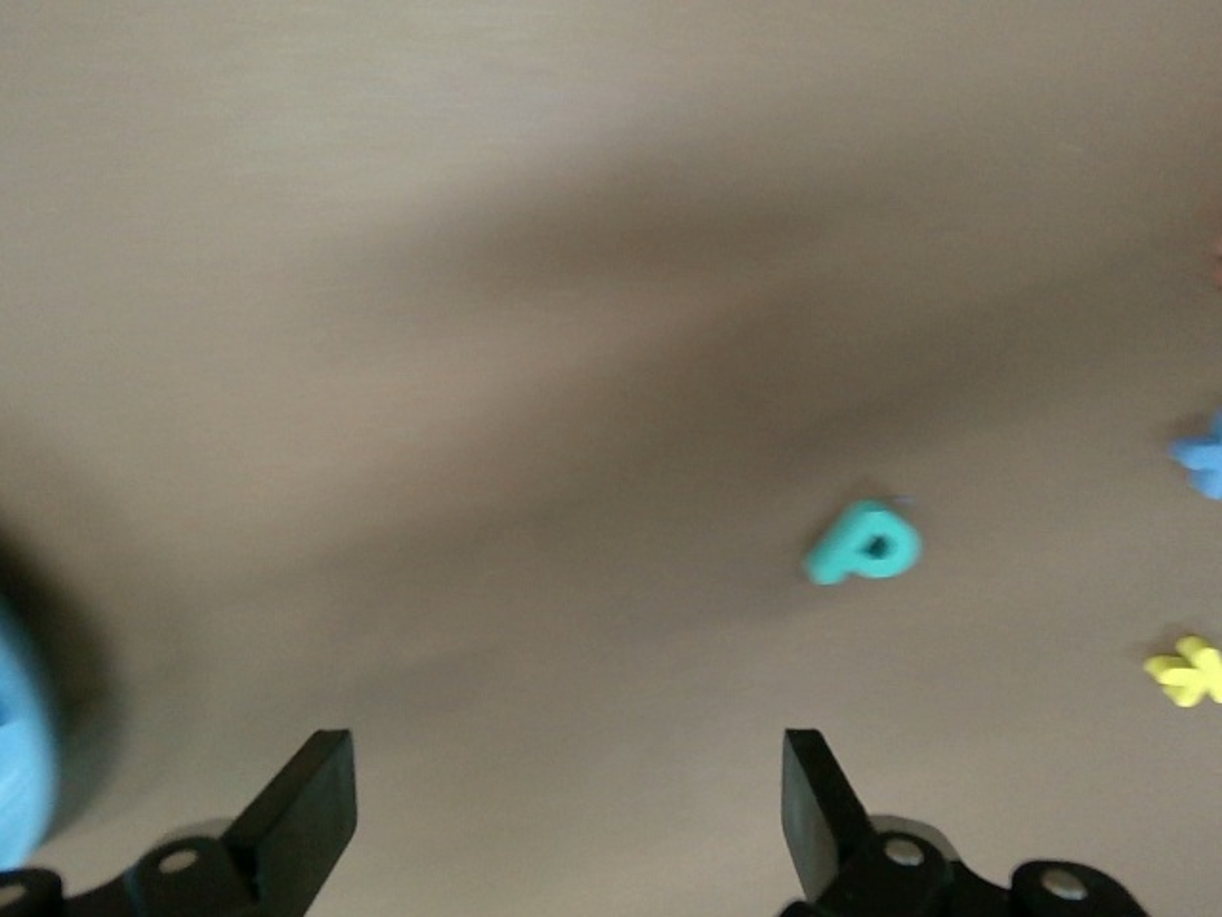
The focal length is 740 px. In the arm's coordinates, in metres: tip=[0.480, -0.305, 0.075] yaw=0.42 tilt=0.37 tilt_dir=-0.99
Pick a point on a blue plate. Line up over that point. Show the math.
Blue plate: pixel (35, 810)
Going straight down, the gripper lands at: (567, 549)
Error right in the image ≈ -0.169 m
Error up in the image ≈ -0.066 m
Image right, in the arm's axes = (cos(yaw), sin(yaw)) = (cos(0.42), sin(0.42)) = (0.913, 0.408)
Image up, in the arm's axes = (-sin(yaw), cos(yaw)) = (-0.408, 0.913)
Move = error right · image right + error up · image up = -0.169 · (0.913, 0.408) + (-0.066) · (-0.408, 0.913) = (-0.127, -0.129) m
Goal = tip + move = (0.480, -0.305) + (-0.127, -0.129) = (0.353, -0.434) m
Distance to move = √((-0.127)² + (-0.129)²) = 0.181 m
Lined up before the move (within 0.02 m)? 0.181 ≥ 0.02, so no
